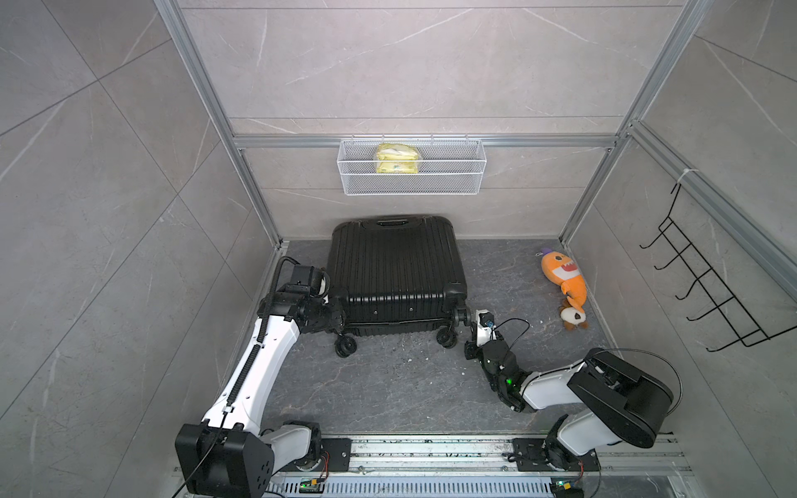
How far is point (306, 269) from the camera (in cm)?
61.2
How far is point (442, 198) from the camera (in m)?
1.122
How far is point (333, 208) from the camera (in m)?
1.152
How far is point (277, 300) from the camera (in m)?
0.538
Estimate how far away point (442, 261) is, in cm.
86.8
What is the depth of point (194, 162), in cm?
80.4
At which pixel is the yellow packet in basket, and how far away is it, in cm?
(392, 157), 89.5 cm
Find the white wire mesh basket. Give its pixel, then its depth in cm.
(382, 166), 88.2 cm
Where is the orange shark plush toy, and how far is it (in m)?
(560, 269), 1.031 m
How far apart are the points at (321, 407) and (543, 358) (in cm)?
66.4
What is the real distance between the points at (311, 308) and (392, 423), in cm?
43.0
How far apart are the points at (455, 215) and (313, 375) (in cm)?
75.6
